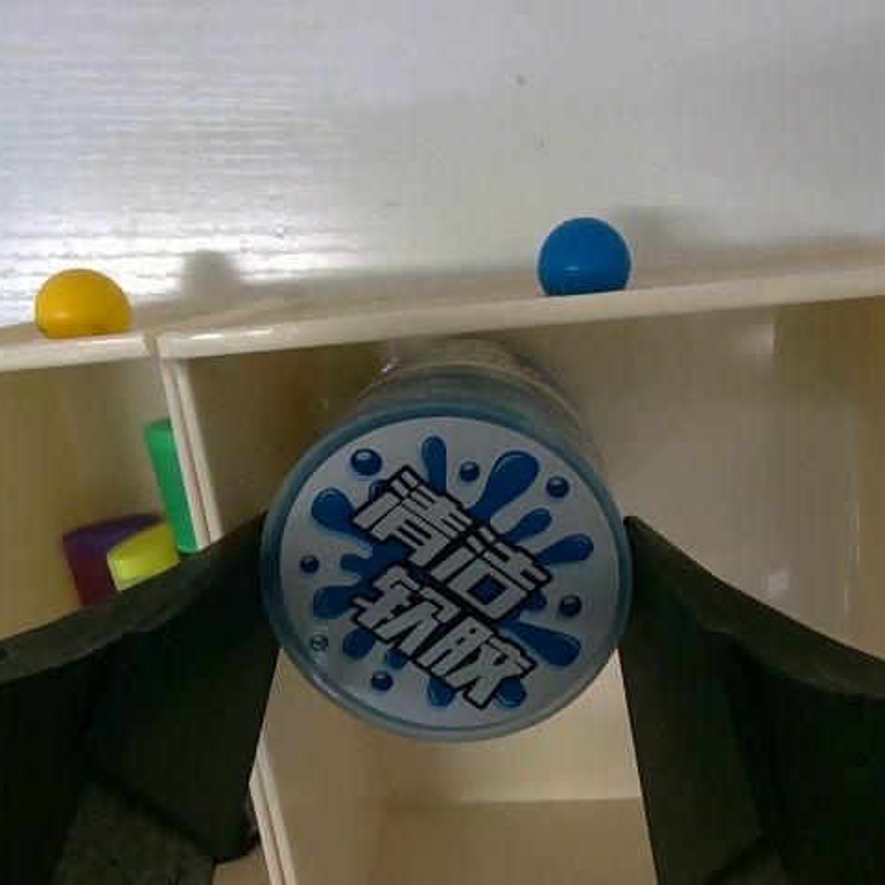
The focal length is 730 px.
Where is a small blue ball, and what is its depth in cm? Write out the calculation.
Location: (585, 259)
Opposite edges: (539, 256), (629, 256)
Size in pixels = 629 - 539 = 90 px
True size: about 1.8 cm
Depth = focal length * true size / size in pixels = 730 * 1.8 / 90 = 14.6 cm
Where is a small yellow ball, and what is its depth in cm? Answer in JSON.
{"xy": [82, 303], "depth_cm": 15.1}
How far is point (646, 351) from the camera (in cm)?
18.6
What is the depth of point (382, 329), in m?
0.116
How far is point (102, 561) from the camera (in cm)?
19.4
